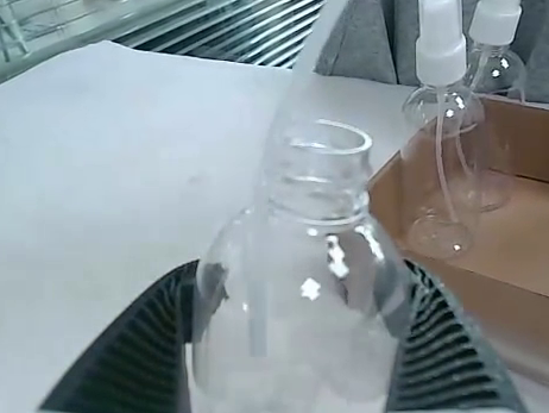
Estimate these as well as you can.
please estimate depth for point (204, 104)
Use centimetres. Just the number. 55.0
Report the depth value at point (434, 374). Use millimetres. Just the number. 93
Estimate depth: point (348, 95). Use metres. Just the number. 0.549
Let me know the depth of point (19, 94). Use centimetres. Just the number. 62.7
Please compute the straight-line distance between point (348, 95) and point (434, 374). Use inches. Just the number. 18.9
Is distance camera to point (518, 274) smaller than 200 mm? No.
